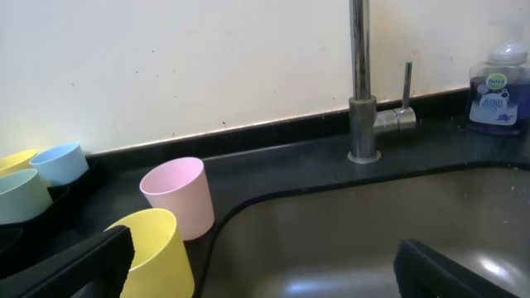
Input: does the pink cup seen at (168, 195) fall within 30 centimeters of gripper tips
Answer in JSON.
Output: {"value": true}
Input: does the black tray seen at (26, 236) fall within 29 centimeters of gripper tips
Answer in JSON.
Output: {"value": false}
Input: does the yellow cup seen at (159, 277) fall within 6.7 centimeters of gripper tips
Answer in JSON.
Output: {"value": false}
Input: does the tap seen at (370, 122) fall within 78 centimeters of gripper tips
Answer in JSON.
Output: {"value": true}
